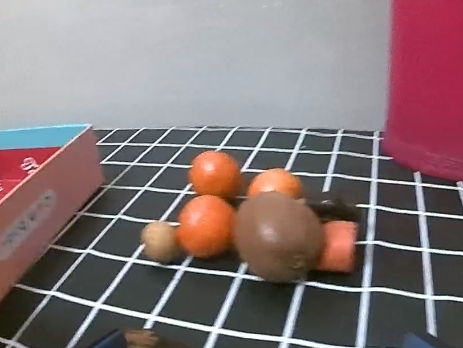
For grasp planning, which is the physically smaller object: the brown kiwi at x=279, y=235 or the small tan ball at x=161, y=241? The small tan ball
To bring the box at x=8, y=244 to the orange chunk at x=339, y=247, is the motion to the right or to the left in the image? Right
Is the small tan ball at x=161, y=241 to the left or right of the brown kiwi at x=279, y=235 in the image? Left
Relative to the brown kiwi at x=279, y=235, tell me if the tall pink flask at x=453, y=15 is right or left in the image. Right
